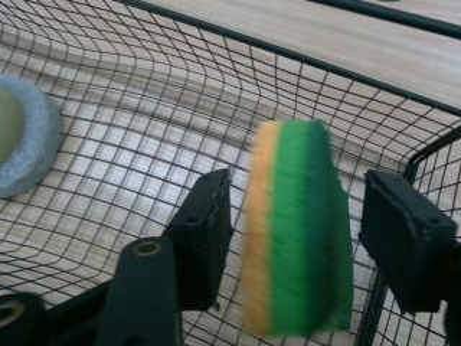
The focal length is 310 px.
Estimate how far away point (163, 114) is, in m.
0.217
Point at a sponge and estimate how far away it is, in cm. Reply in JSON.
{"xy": [19, 170], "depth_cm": 18.6}
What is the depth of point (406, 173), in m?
0.204
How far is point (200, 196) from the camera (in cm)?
8.5
